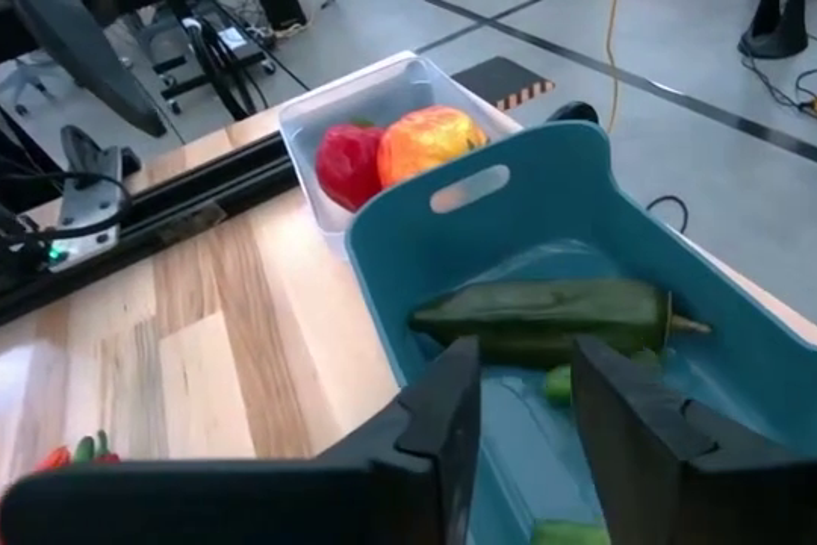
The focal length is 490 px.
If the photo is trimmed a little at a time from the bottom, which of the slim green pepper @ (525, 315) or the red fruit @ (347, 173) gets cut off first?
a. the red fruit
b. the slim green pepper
b
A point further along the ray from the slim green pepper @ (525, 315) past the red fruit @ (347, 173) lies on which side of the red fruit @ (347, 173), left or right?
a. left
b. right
a
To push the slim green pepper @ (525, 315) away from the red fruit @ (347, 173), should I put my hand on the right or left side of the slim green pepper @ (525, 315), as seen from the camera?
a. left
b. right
a
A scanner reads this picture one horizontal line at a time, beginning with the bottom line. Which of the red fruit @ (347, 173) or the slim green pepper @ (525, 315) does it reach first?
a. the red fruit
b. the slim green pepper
b
